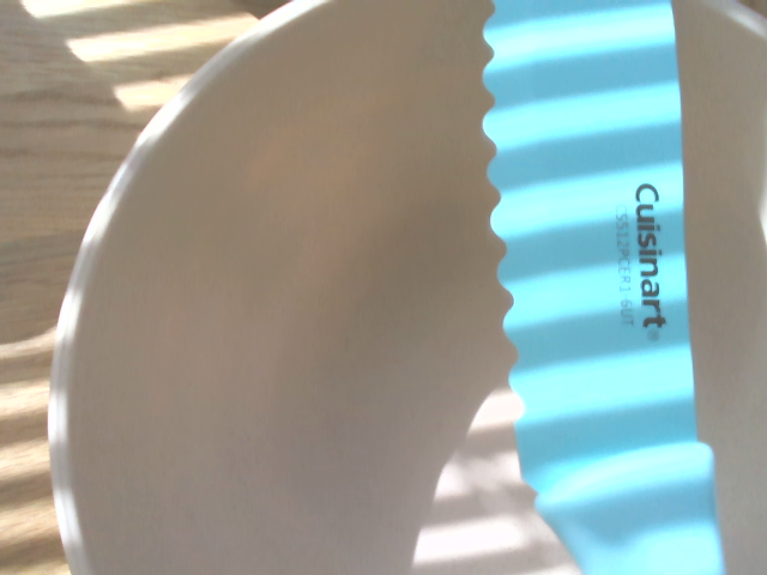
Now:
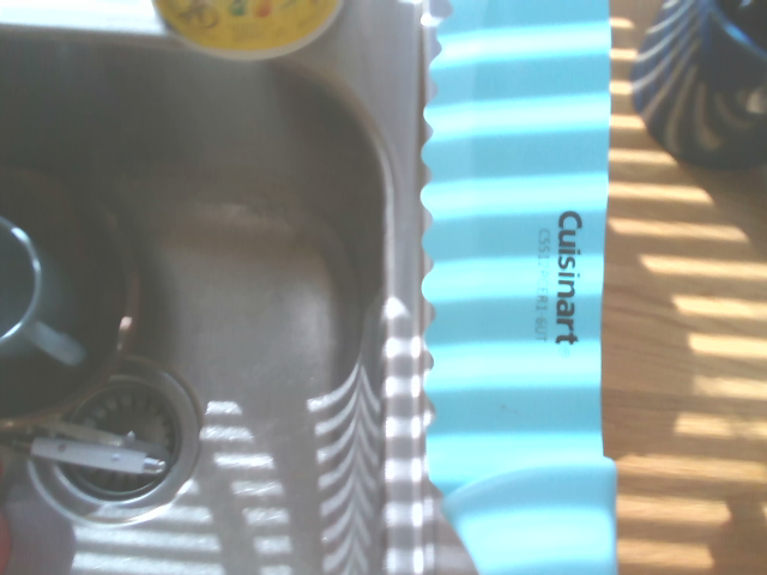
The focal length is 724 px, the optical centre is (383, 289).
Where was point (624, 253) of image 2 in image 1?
[47, 48]
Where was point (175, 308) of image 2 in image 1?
out of view
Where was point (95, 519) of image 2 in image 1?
out of view
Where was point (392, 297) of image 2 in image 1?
out of view
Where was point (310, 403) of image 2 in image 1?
out of view
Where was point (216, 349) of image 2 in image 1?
out of view
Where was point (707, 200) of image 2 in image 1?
out of view
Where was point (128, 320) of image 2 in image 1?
out of view
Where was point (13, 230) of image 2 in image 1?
out of view
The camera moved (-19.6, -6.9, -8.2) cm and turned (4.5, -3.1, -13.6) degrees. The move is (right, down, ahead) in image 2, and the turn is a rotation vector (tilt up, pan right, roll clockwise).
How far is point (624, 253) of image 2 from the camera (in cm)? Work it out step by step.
Match in image 1: (47, 48)
Lens distortion: small
With the camera's turn undone = (47, 48) rotated by (-4.5, 3.1, 13.6) degrees = (157, 50)
Disparity in x = 157 − 624 = -467 px
Pixels from centre = 157 − 383 = -226 px
Depth = (focal length × move right − pixels from centre × move ahead) / disparity = (724 × (-19.6) − (-226) × (-8.2)) / (-467) = (-14190.4 − 1853.2) / (-467) = -16043.6 / (-467) = 34.4 cm
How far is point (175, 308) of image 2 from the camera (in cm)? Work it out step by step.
Match in image 1: out of view, so can't triangulate
Depth by eye ≈ 52.0 cm
